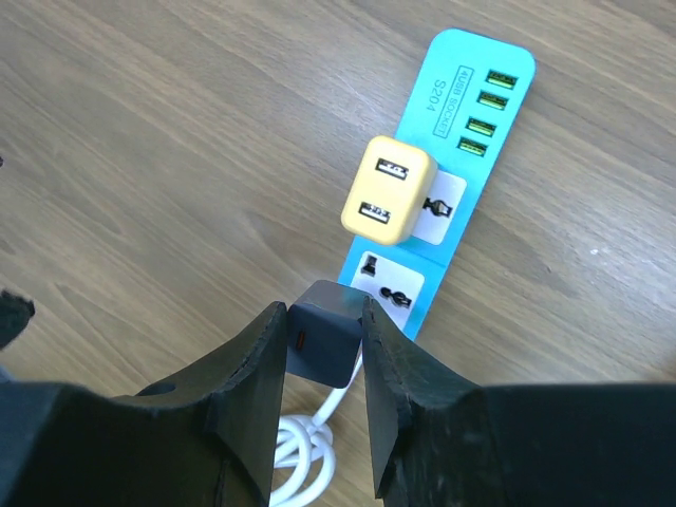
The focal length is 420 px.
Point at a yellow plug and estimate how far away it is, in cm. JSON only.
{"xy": [395, 174], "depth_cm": 16.0}
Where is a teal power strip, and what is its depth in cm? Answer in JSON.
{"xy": [475, 78], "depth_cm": 18.8}
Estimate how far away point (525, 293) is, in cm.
22.0
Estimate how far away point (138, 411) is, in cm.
3.3
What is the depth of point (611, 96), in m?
0.198
